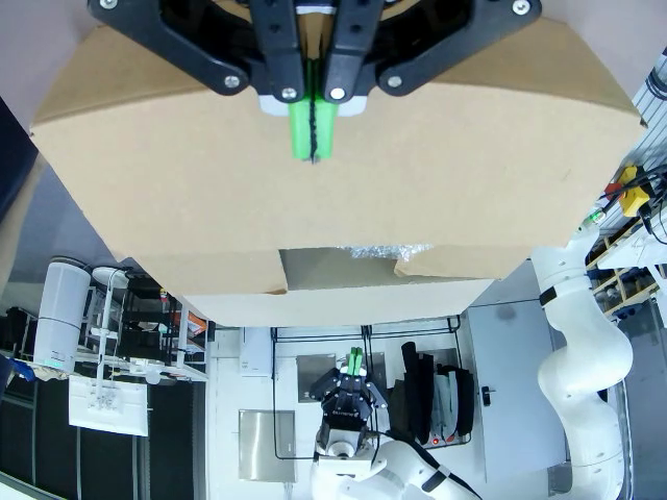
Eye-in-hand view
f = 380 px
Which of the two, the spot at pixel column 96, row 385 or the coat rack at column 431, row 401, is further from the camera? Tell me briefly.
The coat rack at column 431, row 401, by depth.

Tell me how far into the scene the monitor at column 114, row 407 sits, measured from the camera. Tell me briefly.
Roughly 2.17 meters.

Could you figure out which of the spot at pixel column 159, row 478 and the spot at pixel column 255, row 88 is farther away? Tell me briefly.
The spot at pixel column 159, row 478 is further away.

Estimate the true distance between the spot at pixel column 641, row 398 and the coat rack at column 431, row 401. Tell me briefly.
About 2.08 meters, straight-line.

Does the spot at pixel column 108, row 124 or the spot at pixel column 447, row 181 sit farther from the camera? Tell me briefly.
The spot at pixel column 447, row 181 lies farther out.

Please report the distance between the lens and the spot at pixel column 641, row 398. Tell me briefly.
Approximately 2.44 meters.

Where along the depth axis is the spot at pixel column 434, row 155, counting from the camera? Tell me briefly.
The spot at pixel column 434, row 155 sits about 0.18 meters away.

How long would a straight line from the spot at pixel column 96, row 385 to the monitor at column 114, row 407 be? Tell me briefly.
roughly 0.22 meters

